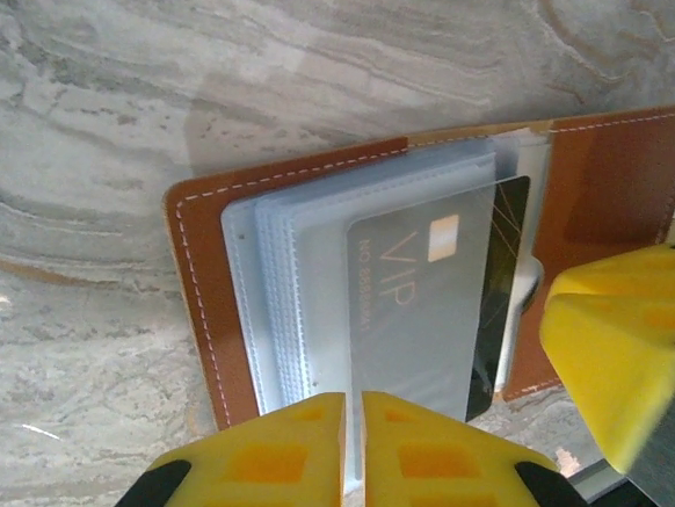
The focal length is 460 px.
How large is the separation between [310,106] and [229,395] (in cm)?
7.1

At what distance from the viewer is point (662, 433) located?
0.307 ft

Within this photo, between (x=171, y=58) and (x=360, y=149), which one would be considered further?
(x=360, y=149)

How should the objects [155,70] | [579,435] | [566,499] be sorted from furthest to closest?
[579,435], [155,70], [566,499]

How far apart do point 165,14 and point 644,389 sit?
118 millimetres

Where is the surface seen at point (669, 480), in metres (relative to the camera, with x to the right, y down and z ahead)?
(0.071, 0.049, 0.096)

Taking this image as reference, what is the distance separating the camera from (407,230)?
0.102 m

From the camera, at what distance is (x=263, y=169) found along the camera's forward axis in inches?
3.73

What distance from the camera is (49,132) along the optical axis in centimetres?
7.9

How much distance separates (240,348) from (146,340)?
0.021 metres

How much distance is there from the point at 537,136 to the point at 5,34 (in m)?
0.115

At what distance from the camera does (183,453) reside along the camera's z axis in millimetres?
67

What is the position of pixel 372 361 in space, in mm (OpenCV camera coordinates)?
(9, 27, 114)

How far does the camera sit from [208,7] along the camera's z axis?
0.081 metres

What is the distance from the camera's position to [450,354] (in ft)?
0.423

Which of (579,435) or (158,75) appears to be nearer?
(158,75)

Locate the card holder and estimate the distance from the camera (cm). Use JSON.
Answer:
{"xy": [196, 291], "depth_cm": 9.8}

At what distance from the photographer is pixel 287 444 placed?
71 millimetres
